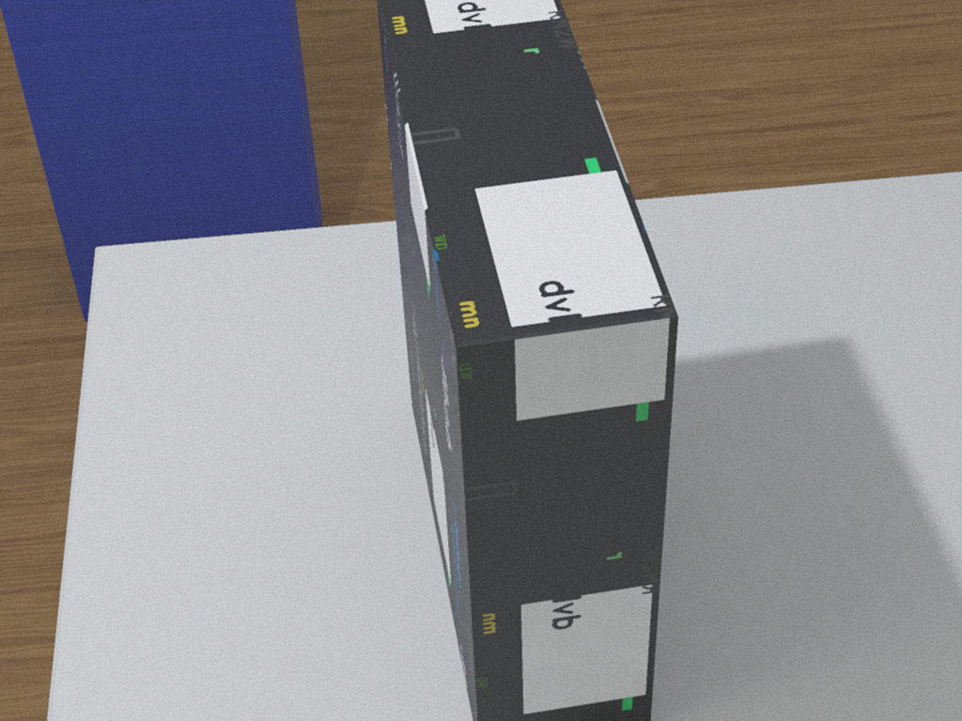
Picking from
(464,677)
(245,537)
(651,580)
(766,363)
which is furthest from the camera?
(766,363)

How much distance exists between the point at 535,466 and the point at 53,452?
1.497 m

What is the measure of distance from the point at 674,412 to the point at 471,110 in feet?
0.695

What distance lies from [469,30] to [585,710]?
22.3cm

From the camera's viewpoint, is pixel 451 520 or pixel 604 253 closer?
pixel 604 253

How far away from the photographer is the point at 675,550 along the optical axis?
0.621 m

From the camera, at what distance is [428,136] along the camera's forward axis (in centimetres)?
49.2

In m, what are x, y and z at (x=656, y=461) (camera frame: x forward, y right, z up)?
(0.472, 0.049, -0.028)

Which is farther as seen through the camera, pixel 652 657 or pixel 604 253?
pixel 652 657

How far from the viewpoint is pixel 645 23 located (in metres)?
2.457

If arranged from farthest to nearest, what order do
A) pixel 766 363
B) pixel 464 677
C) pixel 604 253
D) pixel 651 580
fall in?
pixel 766 363 > pixel 464 677 > pixel 651 580 > pixel 604 253

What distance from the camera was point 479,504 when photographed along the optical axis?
0.472 m

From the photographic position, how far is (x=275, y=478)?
2.143ft

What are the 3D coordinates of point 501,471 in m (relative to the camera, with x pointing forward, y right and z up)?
(0.464, 0.006, -0.031)

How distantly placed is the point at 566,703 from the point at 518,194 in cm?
17.7

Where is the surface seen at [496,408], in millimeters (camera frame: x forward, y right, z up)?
(446, 4, -13)

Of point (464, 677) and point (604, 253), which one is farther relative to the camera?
point (464, 677)

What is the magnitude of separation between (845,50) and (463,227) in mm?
2040

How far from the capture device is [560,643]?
0.524m

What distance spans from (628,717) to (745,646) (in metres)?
0.056

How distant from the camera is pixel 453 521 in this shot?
0.528 metres

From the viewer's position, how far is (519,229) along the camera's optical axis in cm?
46.0

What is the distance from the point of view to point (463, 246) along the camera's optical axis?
17.94 inches
